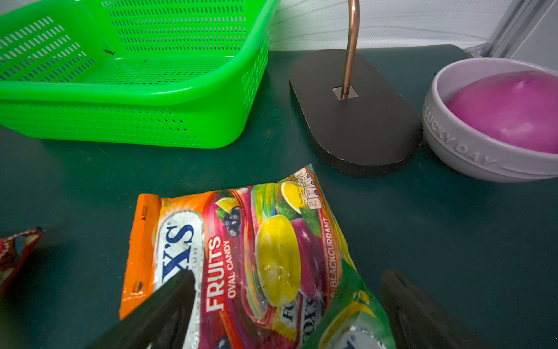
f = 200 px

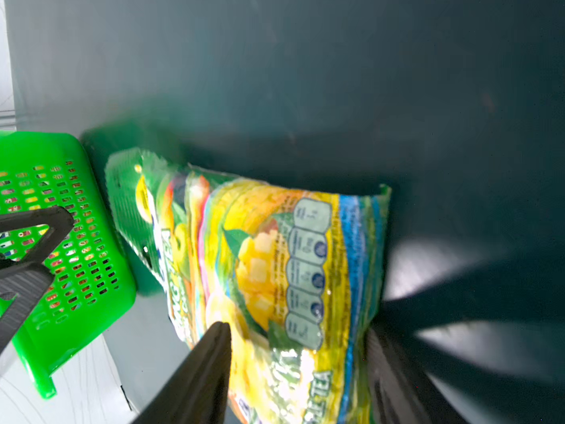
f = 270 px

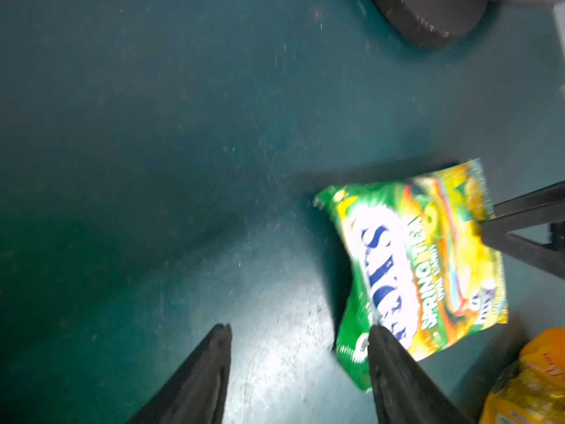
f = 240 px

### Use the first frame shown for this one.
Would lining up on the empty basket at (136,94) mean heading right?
No.

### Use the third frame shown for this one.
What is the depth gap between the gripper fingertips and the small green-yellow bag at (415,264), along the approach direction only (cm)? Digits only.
5.5

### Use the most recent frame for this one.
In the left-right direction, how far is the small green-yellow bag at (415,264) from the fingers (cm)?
7.2 right

